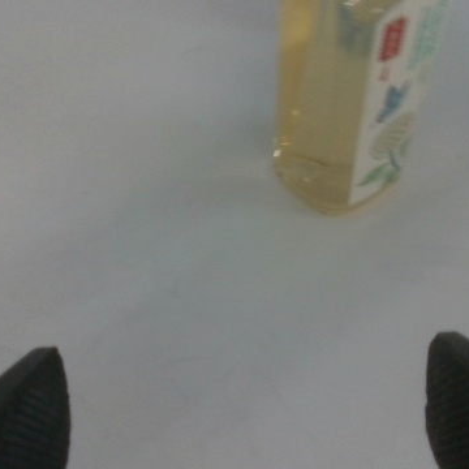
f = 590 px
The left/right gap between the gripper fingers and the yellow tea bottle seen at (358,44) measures 4.7 centimetres to the right.
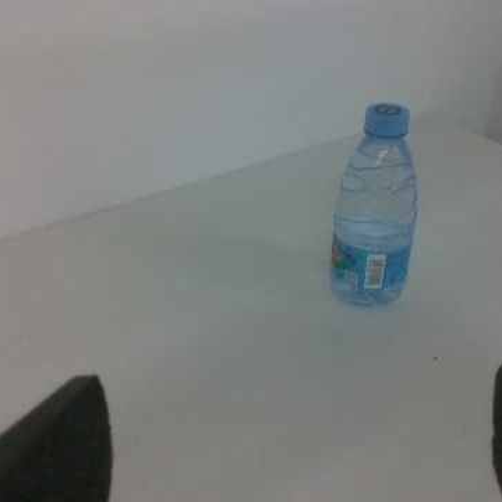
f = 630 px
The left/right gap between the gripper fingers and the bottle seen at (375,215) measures 6.4 centimetres to the right.
